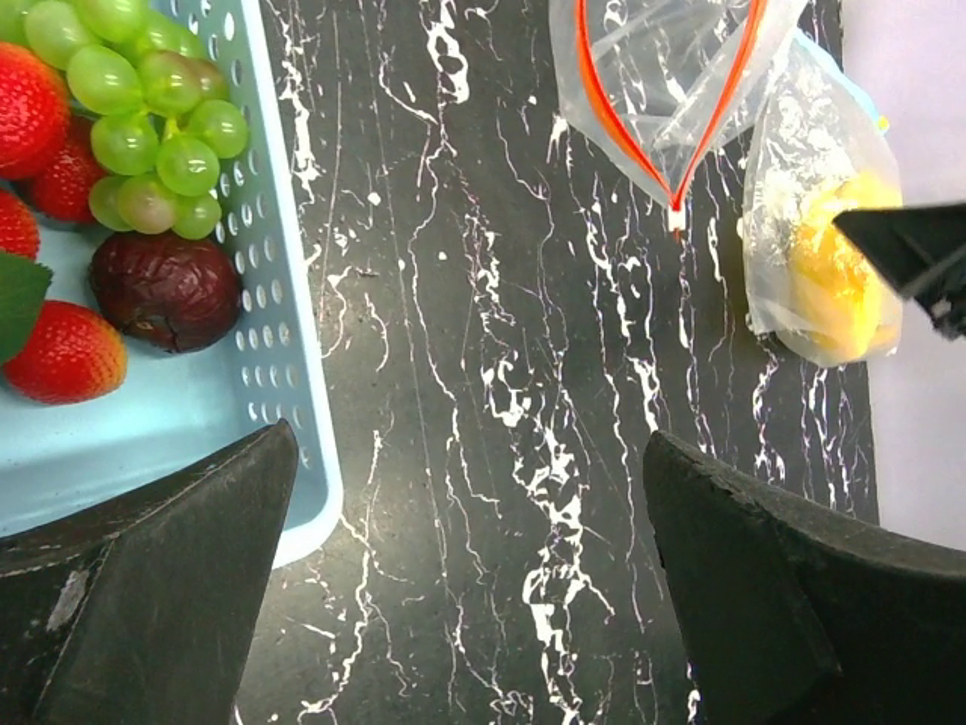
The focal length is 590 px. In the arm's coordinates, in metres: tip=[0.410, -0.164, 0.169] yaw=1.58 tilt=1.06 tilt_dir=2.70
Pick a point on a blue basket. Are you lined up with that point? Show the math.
Blue basket: at (289, 348)
Going straight down, the gripper lands at: (265, 416)
Gap right in the image ≈ -0.016 m, after correcting for the viewing angle (in raw pixels, the point is right of the landing spot)
Gap up in the image ≈ 0.027 m
Image right, in the arm's axes = (cos(yaw), sin(yaw)) = (cos(1.58), sin(1.58)) = (-0.009, 1.000)
Image up, in the arm's axes = (-sin(yaw), cos(yaw)) = (-1.000, -0.009)
Move = gap right × image right + gap up × image up = -0.016 × (-0.009, 1.000) + 0.027 × (-1.000, -0.009) = (-0.027, -0.016) m
Goal = tip + move = (0.410, -0.164) + (-0.027, -0.016) = (0.383, -0.180) m
Distance to move = √((-0.027)² + (-0.016)²) = 0.031 m
Lined up (within 0.02 m)? 0.031 ≥ 0.02, so no
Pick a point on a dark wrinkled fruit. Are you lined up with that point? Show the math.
Dark wrinkled fruit: at (168, 289)
Going straight down, the gripper lands at: (265, 416)
Gap right in the image ≈ -0.051 m
Gap up in the image ≈ 0.046 m
Image right, in the arm's axes = (cos(yaw), sin(yaw)) = (cos(1.58), sin(1.58)) = (-0.009, 1.000)
Image up, in the arm's axes = (-sin(yaw), cos(yaw)) = (-1.000, -0.009)
Move = gap right × image right + gap up × image up = -0.051 × (-0.009, 1.000) + 0.046 × (-1.000, -0.009) = (-0.046, -0.051) m
Goal = tip + move = (0.410, -0.164) + (-0.046, -0.051) = (0.364, -0.215) m
Distance to move = √((-0.046)² + (-0.051)²) = 0.069 m
Lined up (within 0.02 m)? 0.069 ≥ 0.02, so no
